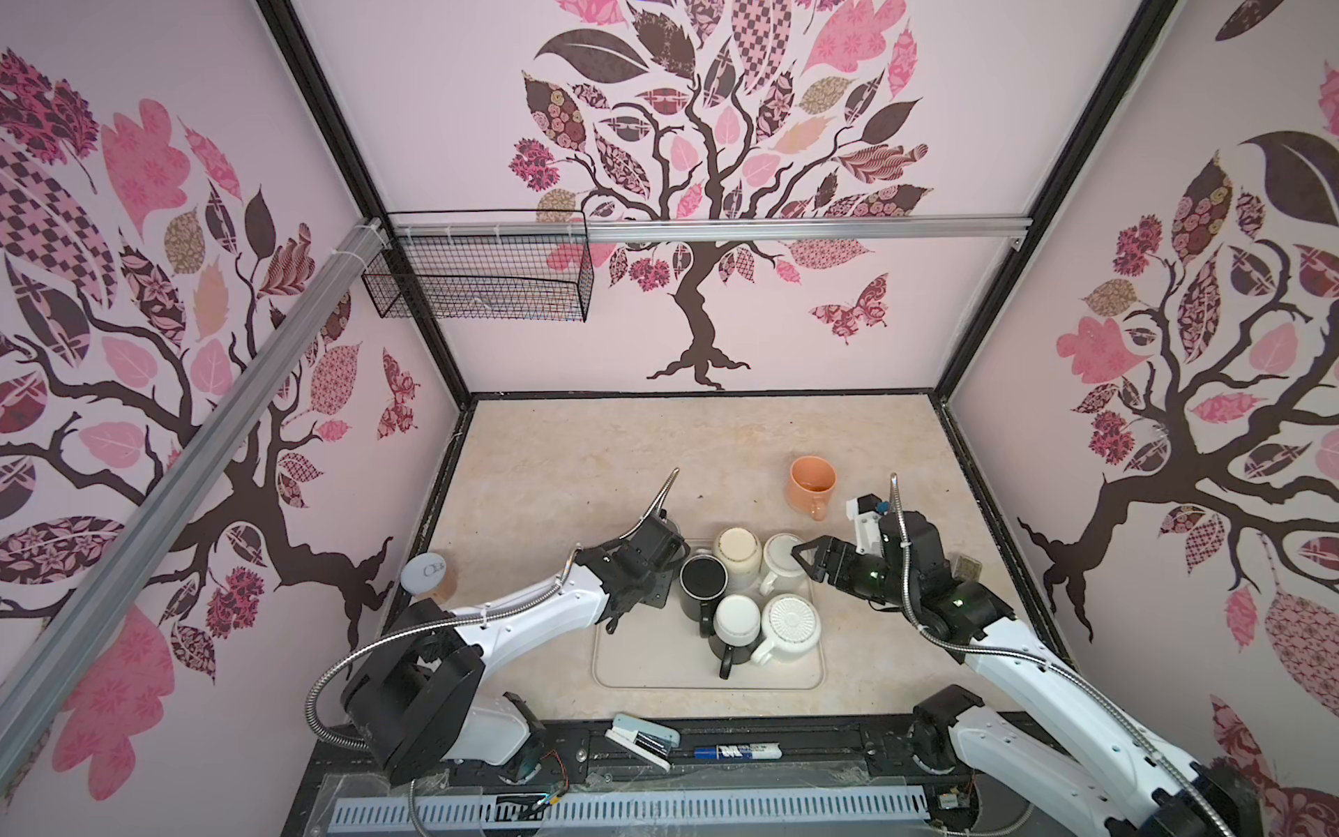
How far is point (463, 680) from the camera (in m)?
0.426
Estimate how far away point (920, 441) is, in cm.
114.8
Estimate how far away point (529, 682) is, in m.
0.818
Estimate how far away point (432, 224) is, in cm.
93.6
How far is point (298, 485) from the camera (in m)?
0.742
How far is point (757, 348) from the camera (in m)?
1.207
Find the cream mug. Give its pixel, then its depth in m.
(740, 547), 0.875 m
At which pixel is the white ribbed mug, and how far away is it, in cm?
(791, 622), 79.8 cm
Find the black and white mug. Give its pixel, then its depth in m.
(737, 622), 0.787 m
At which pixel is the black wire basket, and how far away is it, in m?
(445, 265), 0.973 m
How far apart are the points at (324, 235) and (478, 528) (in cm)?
55.7
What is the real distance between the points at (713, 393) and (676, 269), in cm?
33.2
